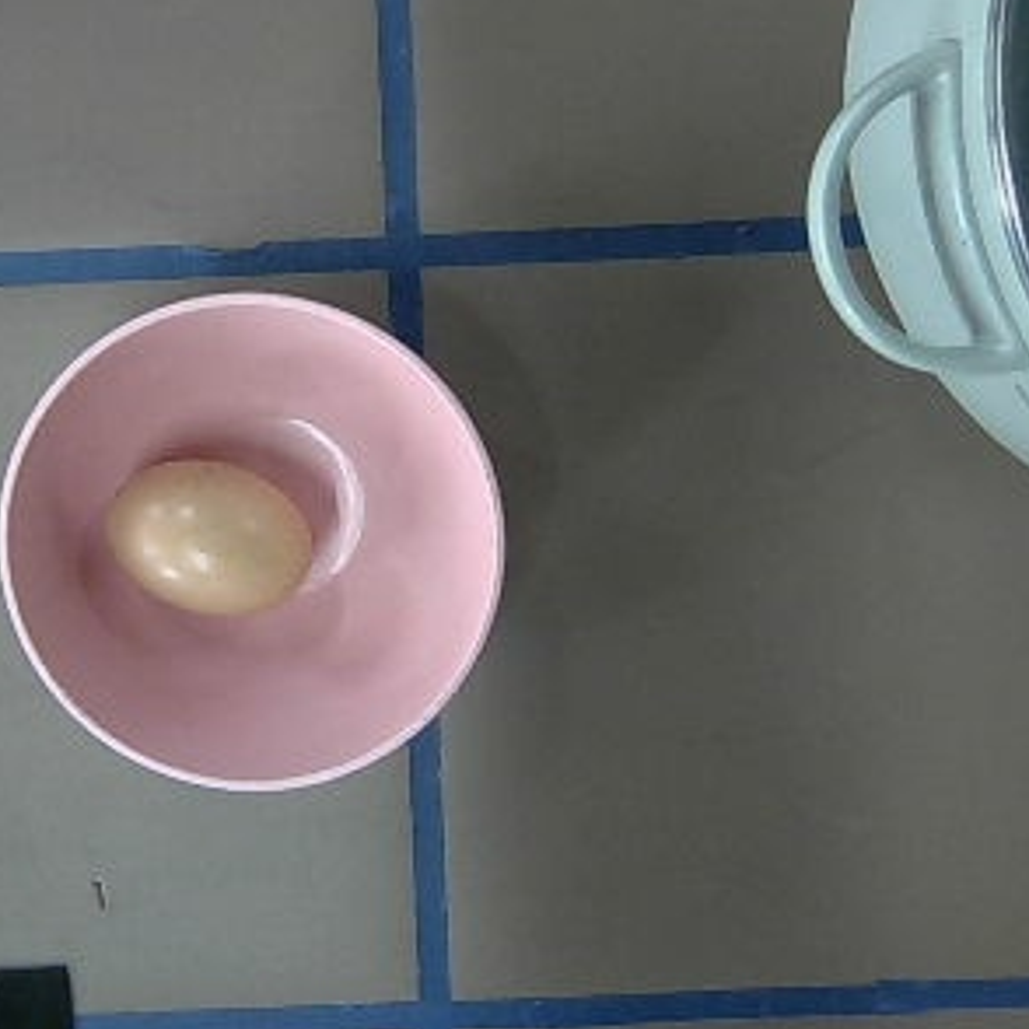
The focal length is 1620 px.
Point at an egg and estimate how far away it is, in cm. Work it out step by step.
Position in the image: (208, 537)
Edge pixels: (119, 491), (300, 582)
Apparent size = sqrt((300 - 119)**2 + (582 - 491)**2) = 203 px
Actual size ~ 5.7 cm
Depth = focal length * actual size / apparent size = 1620 * 5.7 / 203 = 45.5 cm
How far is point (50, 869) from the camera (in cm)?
49.9
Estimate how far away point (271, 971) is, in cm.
50.2
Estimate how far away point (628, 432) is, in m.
0.477
